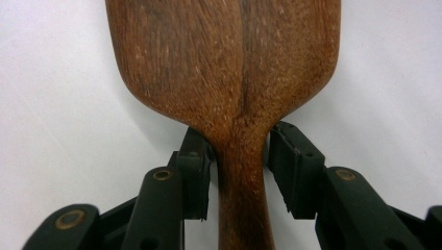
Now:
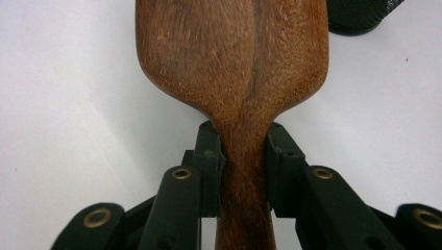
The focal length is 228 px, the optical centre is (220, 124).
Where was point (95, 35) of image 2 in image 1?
out of view
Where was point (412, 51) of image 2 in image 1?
out of view
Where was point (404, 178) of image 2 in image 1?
[436, 131]
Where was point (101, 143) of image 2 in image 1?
[36, 96]
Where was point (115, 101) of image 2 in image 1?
[45, 40]
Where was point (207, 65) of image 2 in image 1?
moved
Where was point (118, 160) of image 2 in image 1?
[59, 117]
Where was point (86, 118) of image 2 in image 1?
[11, 64]
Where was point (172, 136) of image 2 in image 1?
[122, 85]
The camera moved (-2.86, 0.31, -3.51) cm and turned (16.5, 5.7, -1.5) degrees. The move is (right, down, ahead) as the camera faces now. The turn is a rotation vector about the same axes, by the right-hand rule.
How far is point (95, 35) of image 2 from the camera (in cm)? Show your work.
In image 1: out of view, so can't triangulate
Estimated depth ≈ 15.5 cm
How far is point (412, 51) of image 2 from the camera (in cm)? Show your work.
In image 1: out of view, so can't triangulate
Estimated depth ≈ 18.8 cm
